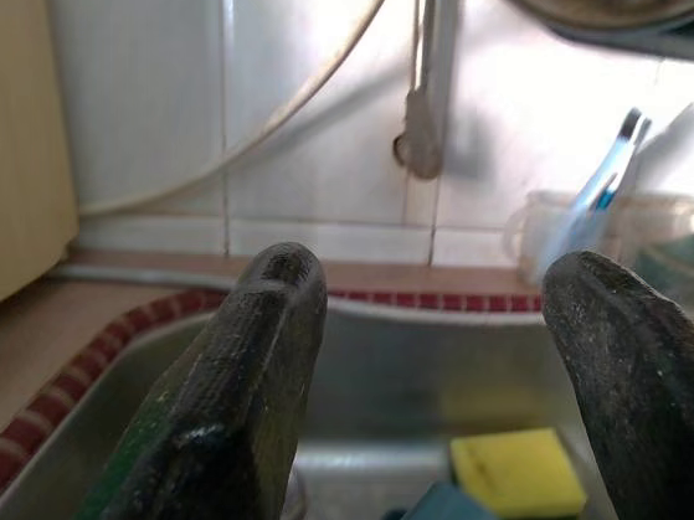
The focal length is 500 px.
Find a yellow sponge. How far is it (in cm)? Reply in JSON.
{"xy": [519, 473], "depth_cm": 40.3}
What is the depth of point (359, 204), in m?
0.455
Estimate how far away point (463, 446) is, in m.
0.424
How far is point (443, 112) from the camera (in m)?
0.436
